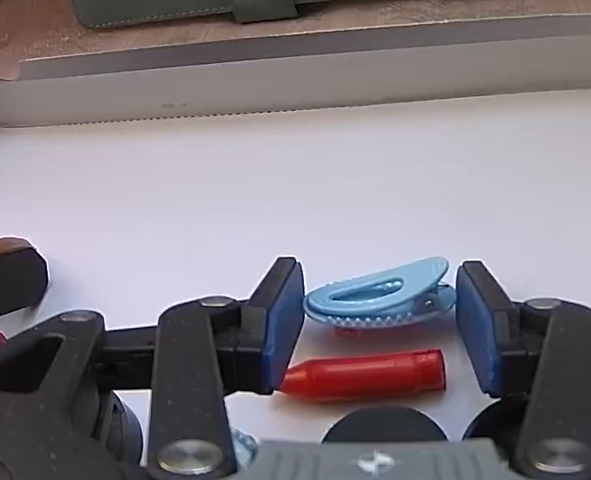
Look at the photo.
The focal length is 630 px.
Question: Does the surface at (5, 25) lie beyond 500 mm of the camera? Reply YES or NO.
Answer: NO

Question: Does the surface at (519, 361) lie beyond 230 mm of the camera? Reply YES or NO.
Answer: NO

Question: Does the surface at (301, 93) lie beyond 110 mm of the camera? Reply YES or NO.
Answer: YES

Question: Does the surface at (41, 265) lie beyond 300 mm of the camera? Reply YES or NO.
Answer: NO

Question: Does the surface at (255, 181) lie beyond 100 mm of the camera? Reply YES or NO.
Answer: YES

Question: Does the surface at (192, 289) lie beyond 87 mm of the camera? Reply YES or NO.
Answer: YES

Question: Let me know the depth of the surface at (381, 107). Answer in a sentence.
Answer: The surface at (381, 107) appears at a camera distance of 226 mm.

